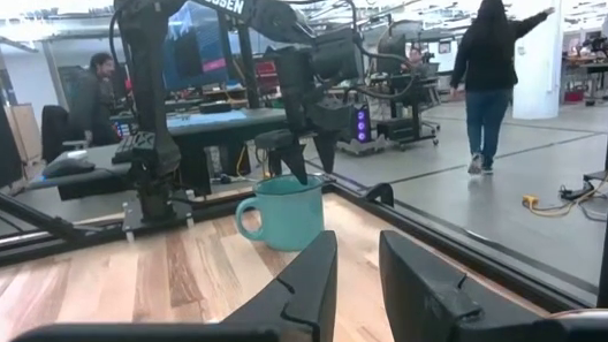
* **the surface at <574, 181> z-depth:** 3.17 meters
* **the surface at <52, 202> z-depth:** 0.98 meters
* **the surface at <289, 234> z-depth:** 0.57 meters
* **the surface at <502, 188> z-depth:** 3.22 meters
* **the surface at <399, 150> z-depth:** 4.98 meters
* **the surface at <369, 206> z-depth:** 0.71 meters
* **d(the surface at <574, 181>, the surface at <399, 150>):** 2.15 meters
